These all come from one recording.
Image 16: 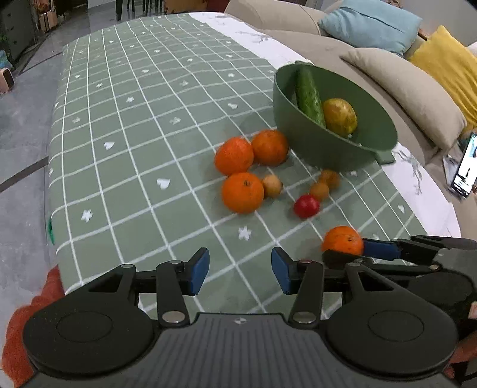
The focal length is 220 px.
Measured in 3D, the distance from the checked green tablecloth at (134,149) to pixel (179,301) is 243mm.
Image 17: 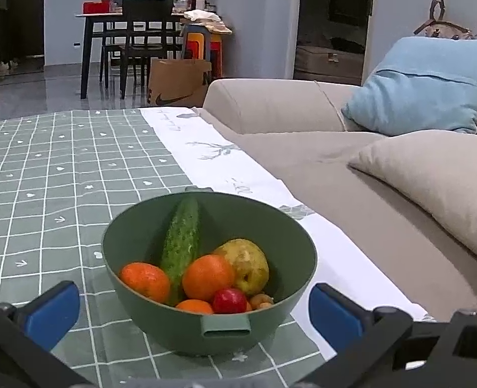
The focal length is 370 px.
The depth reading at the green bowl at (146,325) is 281mm.
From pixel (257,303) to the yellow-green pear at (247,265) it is 38mm.
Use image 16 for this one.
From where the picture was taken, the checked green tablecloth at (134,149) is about 259mm away.
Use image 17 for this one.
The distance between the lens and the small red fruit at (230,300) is 296mm.
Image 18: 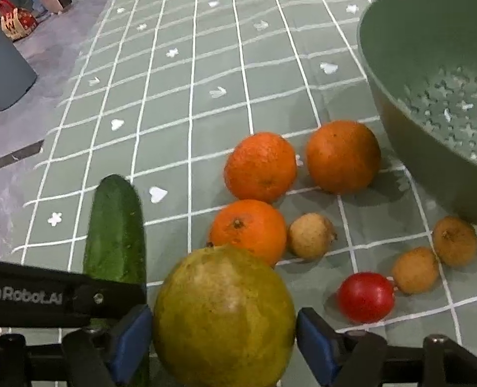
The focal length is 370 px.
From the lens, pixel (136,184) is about 280mm away.
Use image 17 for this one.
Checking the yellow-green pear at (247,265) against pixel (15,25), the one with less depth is the yellow-green pear at (247,265).
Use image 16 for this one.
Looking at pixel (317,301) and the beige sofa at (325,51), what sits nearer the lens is pixel (317,301).
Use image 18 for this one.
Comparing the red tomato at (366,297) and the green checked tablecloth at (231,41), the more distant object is the green checked tablecloth.
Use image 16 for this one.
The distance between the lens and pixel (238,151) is 233mm.
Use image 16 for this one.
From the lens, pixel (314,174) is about 285mm away.
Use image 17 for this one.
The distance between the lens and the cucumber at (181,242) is 362mm.
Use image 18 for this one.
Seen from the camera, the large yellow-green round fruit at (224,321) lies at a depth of 116mm.
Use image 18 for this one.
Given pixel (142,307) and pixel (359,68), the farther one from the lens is pixel (359,68).
